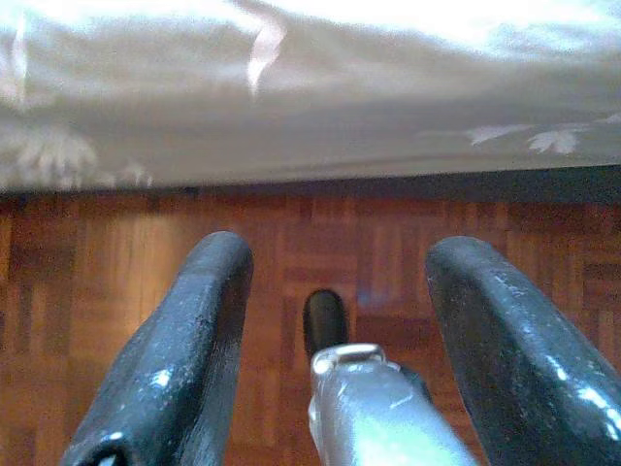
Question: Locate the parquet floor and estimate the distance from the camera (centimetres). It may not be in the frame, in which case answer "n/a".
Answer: (117, 292), 68.9 cm

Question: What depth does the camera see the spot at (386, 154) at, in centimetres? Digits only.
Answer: 38.5

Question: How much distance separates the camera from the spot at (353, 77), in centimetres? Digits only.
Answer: 28.3

